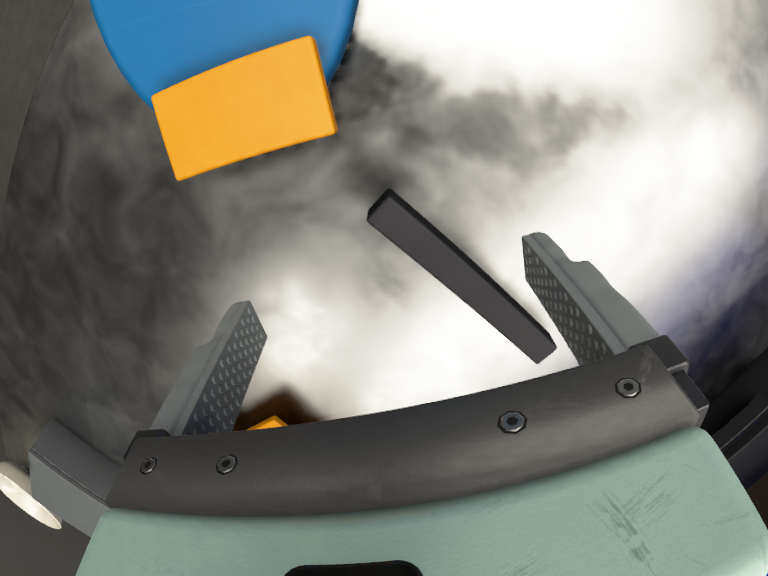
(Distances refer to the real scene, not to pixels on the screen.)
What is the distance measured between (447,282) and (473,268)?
0.02 m

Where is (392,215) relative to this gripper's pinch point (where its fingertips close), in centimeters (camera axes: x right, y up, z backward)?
(0.4, 4.0, -5.7)

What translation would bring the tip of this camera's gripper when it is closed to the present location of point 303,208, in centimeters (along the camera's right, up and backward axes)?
(-5.0, 4.9, -7.5)

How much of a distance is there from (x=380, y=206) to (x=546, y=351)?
0.502 feet

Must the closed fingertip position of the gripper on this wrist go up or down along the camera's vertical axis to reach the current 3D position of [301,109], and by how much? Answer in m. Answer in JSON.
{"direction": "up", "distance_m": 0.084}

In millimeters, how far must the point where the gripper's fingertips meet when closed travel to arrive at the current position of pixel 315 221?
99

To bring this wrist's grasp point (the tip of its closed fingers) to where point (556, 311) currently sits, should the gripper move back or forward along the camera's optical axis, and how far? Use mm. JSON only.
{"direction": "back", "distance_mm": 36}

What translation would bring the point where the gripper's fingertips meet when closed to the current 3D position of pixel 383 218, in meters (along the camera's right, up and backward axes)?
(-0.001, 0.039, -0.057)

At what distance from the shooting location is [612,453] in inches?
1.80

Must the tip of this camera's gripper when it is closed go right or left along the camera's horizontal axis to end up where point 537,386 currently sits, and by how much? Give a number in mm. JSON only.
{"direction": "right", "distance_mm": 25}

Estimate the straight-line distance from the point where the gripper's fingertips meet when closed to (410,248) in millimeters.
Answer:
71

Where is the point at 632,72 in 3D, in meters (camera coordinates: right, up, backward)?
(0.152, 0.132, -0.179)

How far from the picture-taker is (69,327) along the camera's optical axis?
279 mm

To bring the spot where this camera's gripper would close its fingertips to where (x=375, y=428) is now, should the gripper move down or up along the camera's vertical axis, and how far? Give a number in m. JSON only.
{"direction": "down", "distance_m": 0.023}

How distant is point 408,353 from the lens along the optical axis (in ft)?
0.92

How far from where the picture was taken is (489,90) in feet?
0.63

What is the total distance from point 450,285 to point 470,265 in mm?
17

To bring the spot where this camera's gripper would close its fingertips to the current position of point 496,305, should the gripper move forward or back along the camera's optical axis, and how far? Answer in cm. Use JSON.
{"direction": "forward", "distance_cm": 8.3}

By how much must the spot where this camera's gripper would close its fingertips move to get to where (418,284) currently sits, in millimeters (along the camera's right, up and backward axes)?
(22, 3, -100)

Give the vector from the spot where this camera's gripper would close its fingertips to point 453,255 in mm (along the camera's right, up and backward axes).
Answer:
(39, 19, -67)
